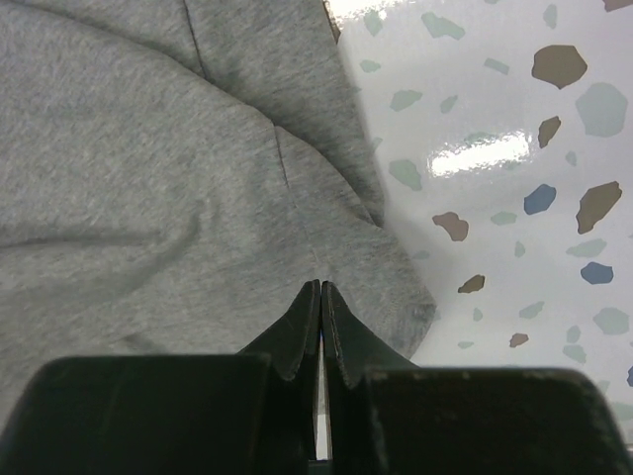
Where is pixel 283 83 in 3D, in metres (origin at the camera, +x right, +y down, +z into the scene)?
(-0.018, -0.072, 0.174)

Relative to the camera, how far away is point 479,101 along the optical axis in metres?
0.168

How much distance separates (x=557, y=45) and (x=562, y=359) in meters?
0.163

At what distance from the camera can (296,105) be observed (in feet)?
0.582

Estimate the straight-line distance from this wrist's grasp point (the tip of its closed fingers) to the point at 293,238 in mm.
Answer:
57

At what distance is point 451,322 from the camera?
21.7cm

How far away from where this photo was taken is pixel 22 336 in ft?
0.842

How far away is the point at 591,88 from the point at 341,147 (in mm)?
107

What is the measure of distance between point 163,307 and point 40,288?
0.246ft

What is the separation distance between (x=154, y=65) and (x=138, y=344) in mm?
176

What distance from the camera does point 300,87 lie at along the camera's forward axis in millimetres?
174

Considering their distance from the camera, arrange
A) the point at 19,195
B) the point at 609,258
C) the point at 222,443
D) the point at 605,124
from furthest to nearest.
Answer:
the point at 19,195, the point at 609,258, the point at 605,124, the point at 222,443

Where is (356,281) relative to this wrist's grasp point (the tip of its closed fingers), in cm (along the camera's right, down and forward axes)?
(1.8, 0.2, 5.6)

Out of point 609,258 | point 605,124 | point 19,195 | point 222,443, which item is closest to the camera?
point 222,443

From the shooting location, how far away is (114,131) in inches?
7.64

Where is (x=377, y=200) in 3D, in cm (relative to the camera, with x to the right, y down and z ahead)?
(2.6, -2.1, 19.2)

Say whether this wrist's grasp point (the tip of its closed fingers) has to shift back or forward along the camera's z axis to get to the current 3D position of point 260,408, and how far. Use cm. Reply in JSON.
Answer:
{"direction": "back", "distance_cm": 11.6}

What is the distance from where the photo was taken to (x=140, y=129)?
19.1cm

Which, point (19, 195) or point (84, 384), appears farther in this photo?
point (19, 195)

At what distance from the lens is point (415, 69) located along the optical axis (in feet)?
0.545

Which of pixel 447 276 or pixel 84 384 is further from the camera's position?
pixel 447 276

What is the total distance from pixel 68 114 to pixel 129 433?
0.214 metres

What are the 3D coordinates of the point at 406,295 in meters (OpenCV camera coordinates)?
(0.042, 0.027, 0.202)

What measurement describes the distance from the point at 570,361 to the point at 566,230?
8.2cm

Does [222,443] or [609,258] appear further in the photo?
[609,258]

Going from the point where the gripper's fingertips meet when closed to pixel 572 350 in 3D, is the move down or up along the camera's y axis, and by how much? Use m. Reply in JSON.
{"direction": "down", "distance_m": 0.042}

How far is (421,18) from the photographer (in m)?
0.158
